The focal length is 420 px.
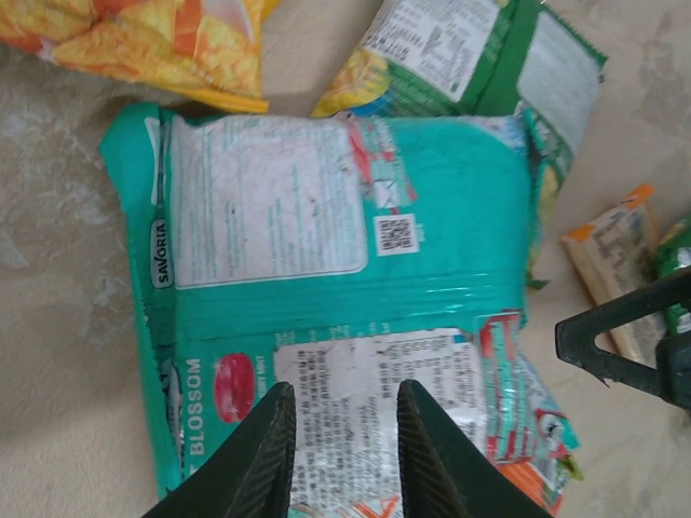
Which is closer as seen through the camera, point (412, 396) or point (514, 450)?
point (412, 396)

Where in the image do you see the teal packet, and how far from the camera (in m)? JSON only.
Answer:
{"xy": [346, 248], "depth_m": 0.124}

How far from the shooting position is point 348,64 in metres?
0.171

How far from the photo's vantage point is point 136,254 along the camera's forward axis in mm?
123

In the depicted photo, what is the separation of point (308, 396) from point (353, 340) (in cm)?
2.0

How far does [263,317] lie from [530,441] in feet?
0.297

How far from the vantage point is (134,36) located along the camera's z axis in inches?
4.91

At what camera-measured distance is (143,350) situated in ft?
0.391

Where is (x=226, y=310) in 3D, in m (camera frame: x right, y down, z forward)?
(-0.032, 0.015, 0.117)

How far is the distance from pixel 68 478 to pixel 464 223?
14.1 centimetres

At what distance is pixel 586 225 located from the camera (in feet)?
0.786

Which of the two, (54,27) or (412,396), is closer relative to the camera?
(412,396)

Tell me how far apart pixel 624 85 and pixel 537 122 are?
0.510ft

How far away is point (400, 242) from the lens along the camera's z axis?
0.126 metres

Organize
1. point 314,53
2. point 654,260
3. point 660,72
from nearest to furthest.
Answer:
point 314,53, point 654,260, point 660,72

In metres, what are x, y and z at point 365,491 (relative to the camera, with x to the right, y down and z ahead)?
(0.007, 0.067, 0.119)

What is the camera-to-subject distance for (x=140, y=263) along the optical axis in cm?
12.3

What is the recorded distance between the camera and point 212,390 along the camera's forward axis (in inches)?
4.50
